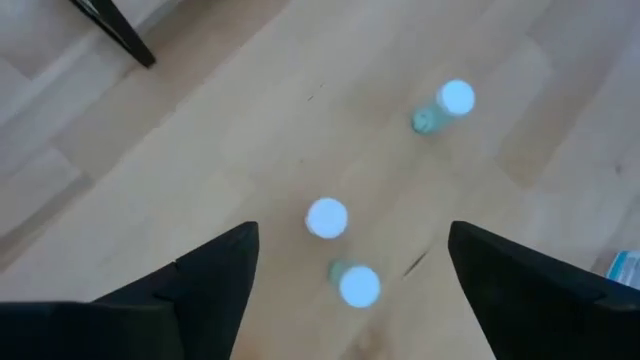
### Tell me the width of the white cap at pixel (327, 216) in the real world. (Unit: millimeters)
27 mm

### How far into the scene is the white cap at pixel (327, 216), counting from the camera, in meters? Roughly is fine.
0.21 m

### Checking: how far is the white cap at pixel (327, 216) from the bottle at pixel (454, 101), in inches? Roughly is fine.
5 in

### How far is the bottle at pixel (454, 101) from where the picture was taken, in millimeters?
237 mm

